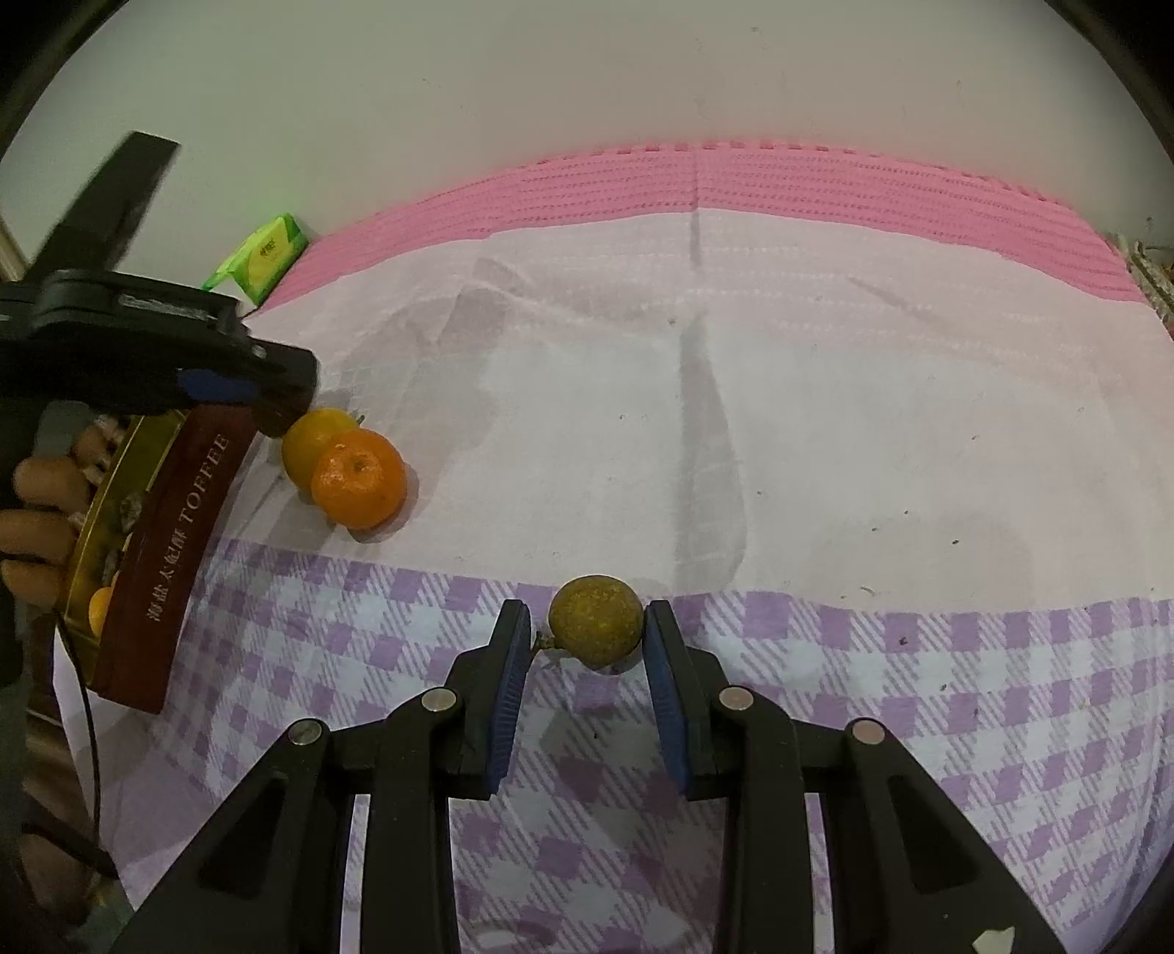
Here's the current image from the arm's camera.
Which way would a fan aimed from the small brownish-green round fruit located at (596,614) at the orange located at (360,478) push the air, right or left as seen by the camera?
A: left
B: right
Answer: A: left
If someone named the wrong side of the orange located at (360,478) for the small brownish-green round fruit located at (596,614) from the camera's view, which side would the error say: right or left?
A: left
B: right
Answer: A: left
